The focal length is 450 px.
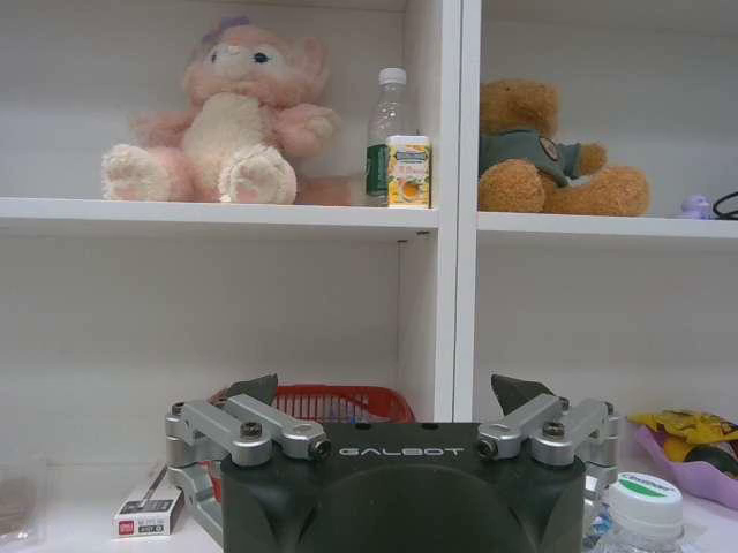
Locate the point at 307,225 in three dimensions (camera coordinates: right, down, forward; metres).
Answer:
(-0.055, -0.052, 0.432)

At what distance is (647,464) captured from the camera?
0.68 m

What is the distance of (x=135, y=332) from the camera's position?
636 millimetres

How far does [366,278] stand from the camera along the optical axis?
0.67 metres

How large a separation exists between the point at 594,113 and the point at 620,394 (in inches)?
17.45

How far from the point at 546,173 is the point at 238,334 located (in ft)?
1.53

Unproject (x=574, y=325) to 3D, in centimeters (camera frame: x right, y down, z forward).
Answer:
(32.7, 7.1, 69.8)

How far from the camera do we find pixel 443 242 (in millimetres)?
434

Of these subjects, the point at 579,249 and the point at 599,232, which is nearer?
the point at 599,232

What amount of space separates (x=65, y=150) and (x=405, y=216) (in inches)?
20.04

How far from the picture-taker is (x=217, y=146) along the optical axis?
1.655 feet

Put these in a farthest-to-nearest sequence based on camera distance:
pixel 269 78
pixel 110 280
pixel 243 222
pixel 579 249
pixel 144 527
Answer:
pixel 579 249
pixel 110 280
pixel 269 78
pixel 144 527
pixel 243 222

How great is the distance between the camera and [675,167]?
0.71 metres

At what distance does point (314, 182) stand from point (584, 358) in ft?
1.62

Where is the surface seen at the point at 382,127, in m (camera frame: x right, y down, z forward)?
(0.021, -0.177, 0.522)

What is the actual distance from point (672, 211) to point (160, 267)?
2.587 ft

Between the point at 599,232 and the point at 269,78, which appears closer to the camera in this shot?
the point at 599,232

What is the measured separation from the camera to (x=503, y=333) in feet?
2.26

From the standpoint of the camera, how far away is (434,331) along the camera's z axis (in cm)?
44.5

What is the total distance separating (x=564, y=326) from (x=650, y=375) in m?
0.17

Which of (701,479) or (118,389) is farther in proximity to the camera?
(118,389)

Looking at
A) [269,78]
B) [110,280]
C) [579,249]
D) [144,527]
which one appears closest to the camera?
[144,527]

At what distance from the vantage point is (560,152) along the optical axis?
58.9 centimetres
